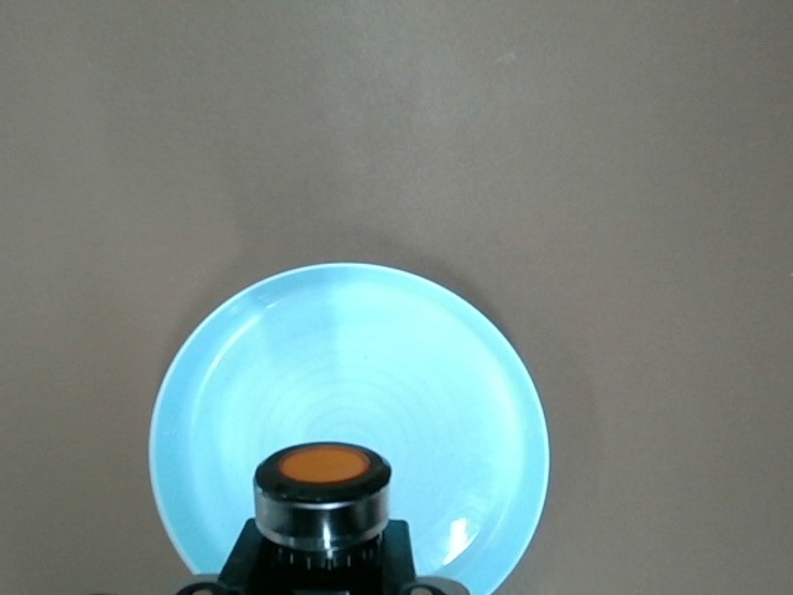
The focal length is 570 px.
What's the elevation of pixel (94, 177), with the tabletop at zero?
About 0.000 m.
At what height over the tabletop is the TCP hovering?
About 0.119 m.
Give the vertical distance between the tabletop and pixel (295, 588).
About 0.141 m.
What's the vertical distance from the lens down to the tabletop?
About 0.272 m.
